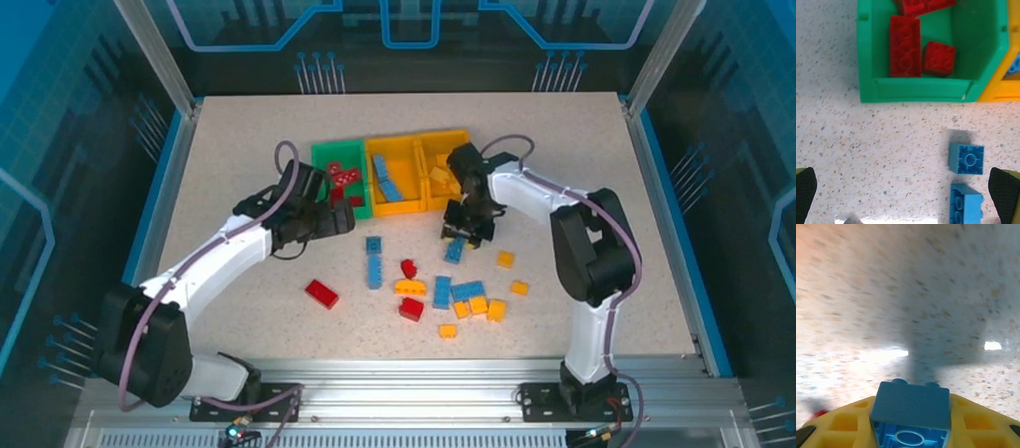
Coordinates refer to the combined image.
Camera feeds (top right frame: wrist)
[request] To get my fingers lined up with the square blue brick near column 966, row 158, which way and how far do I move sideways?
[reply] Right: 2.8 inches.
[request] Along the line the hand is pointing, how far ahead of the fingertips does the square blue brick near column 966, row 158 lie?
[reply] About 3.5 inches.
